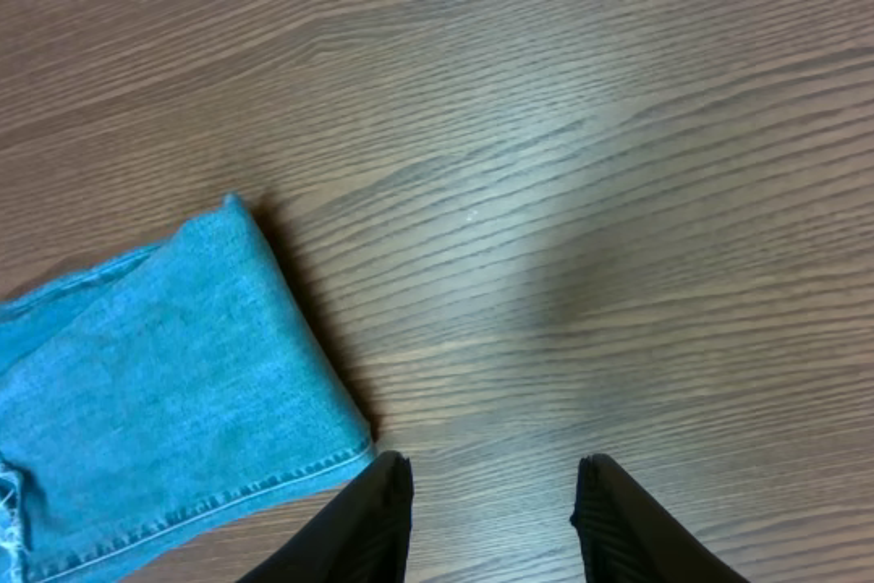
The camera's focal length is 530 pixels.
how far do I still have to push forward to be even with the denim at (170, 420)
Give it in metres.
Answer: 0.218m
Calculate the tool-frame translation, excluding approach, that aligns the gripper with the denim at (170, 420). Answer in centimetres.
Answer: 22.5cm to the left, then 16.2cm down
